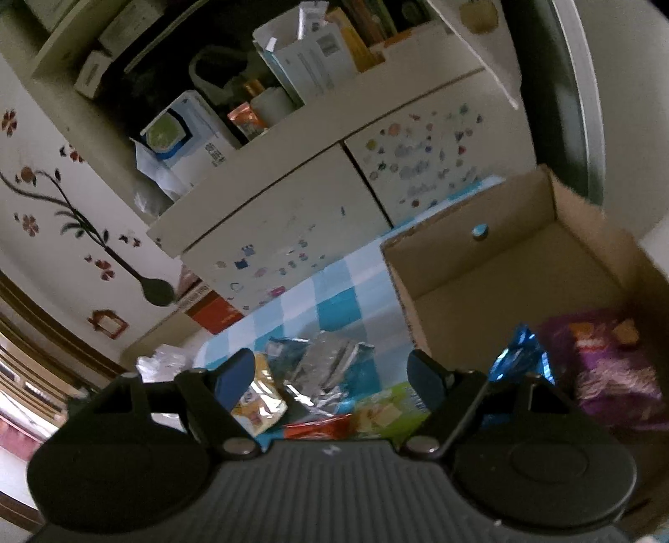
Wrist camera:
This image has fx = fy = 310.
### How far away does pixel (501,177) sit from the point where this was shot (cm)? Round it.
39 centimeters

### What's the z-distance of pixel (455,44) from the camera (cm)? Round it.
27 centimeters

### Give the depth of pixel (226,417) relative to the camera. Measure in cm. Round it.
7 centimeters

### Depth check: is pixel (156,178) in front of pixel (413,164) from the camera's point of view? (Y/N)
Y

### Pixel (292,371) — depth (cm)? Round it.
32 centimeters

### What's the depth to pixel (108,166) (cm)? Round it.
31 centimeters

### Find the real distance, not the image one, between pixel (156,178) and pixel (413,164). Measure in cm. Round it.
32 centimeters

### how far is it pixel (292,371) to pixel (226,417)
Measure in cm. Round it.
26 centimeters

